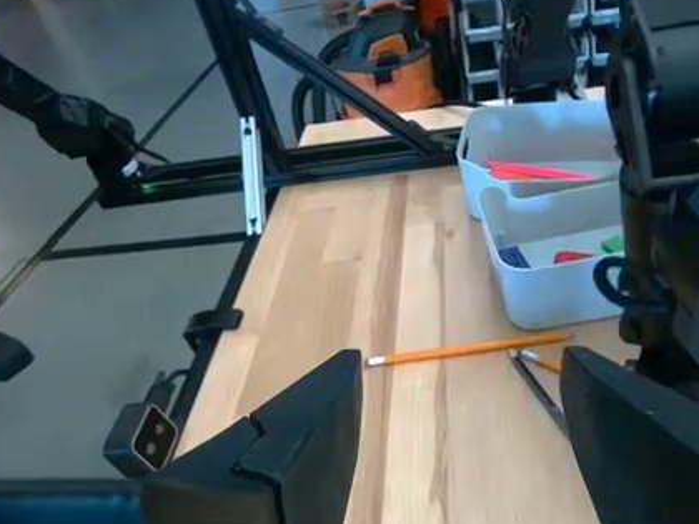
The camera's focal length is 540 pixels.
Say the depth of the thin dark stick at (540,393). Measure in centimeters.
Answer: 41.5 centimeters
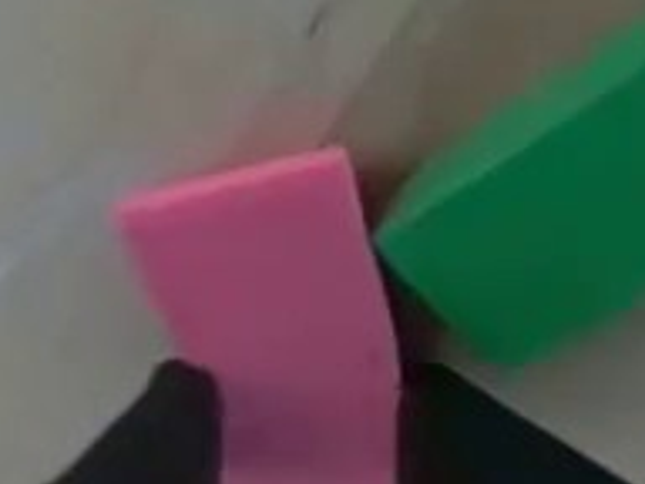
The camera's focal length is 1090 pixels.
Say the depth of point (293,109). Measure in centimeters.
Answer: 8.9 centimeters
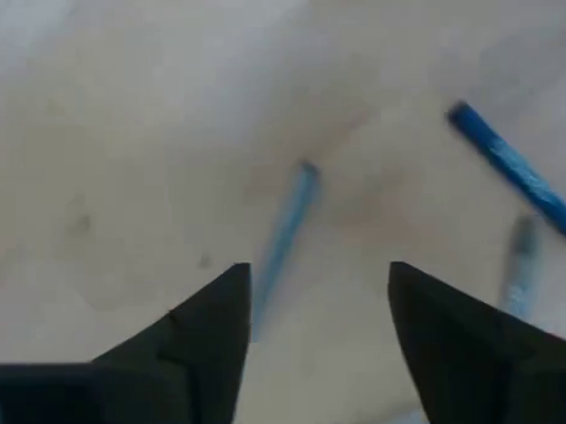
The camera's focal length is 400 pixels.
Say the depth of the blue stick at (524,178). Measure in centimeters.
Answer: 15.1 centimeters
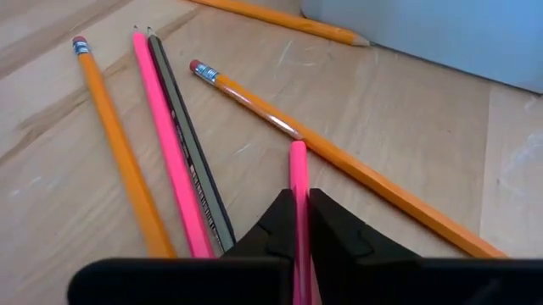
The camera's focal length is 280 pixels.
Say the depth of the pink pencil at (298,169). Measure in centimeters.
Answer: 11.6 centimeters
